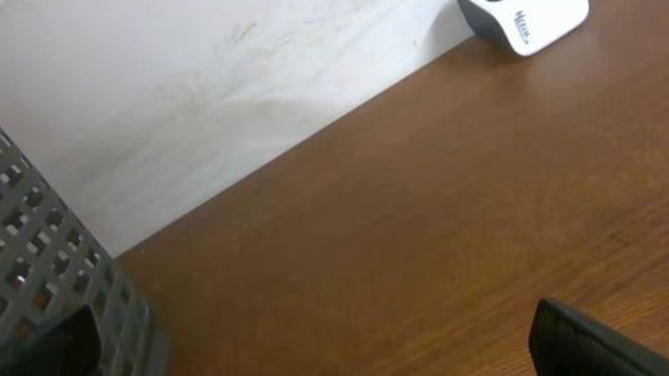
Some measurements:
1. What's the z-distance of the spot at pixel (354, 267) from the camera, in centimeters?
Estimated at 37.9cm.
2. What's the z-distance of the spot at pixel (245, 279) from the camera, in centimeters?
Estimated at 45.5cm.
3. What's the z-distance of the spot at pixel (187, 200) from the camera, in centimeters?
Estimated at 67.9cm.
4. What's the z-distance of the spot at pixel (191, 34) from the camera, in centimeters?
Estimated at 56.1cm.
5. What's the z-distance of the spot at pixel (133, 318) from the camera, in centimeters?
Estimated at 39.3cm.
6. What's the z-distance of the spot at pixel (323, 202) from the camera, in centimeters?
Estimated at 48.8cm.
